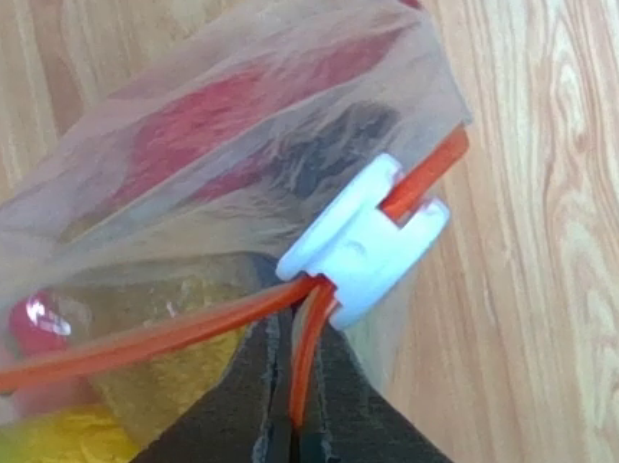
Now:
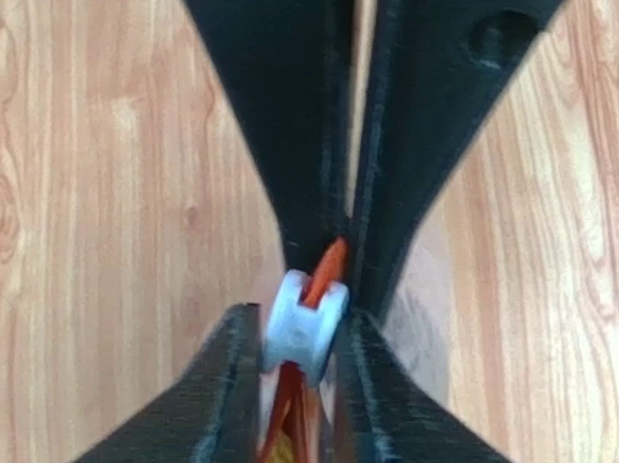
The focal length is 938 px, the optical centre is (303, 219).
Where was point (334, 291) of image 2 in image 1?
moved
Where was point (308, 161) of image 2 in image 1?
moved
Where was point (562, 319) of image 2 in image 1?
out of view
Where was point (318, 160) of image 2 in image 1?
moved
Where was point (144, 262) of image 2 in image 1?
out of view
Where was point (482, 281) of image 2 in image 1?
out of view
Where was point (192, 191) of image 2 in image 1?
out of view
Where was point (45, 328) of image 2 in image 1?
out of view
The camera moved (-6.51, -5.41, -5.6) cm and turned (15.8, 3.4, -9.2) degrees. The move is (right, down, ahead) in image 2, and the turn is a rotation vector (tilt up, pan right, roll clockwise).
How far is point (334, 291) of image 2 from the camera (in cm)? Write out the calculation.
Match in image 1: it moved, so can't triangulate
Depth: about 13.8 cm
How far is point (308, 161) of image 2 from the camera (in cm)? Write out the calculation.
Match in image 1: it moved, so can't triangulate
Depth: about 12.7 cm
